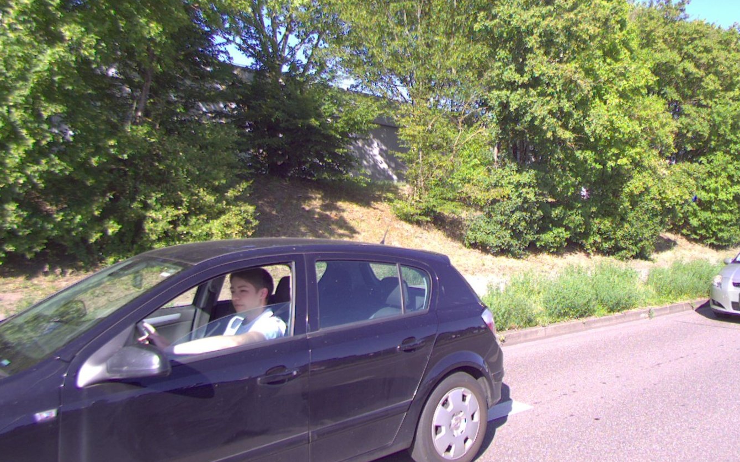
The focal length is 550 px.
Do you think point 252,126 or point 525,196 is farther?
point 252,126

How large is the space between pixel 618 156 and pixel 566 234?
2733 millimetres

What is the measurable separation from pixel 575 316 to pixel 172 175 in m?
7.56

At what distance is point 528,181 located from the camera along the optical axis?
47.8 feet

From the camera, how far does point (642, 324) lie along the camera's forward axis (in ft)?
29.1

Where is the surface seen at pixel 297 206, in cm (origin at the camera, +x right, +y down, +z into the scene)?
(-182, -60, 1424)

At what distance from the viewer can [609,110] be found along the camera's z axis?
1413cm

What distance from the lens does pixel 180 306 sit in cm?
399

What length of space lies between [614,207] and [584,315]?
10.3 m

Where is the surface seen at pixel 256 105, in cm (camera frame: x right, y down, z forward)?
(-282, -304, 1405)

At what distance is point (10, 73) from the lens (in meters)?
8.22

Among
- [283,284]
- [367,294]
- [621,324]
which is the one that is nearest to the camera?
[283,284]

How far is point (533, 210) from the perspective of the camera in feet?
49.9

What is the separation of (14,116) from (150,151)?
4087 millimetres

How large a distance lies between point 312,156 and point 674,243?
54.3 ft

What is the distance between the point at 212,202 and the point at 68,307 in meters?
7.67

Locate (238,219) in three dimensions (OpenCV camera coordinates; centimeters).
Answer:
(-251, -21, 1075)

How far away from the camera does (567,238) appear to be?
60.8ft

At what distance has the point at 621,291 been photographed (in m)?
8.94

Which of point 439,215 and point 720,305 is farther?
point 439,215

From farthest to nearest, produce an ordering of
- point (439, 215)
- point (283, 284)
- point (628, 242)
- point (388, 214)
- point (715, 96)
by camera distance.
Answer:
point (715, 96) → point (628, 242) → point (439, 215) → point (388, 214) → point (283, 284)

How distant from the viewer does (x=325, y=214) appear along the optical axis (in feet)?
47.2
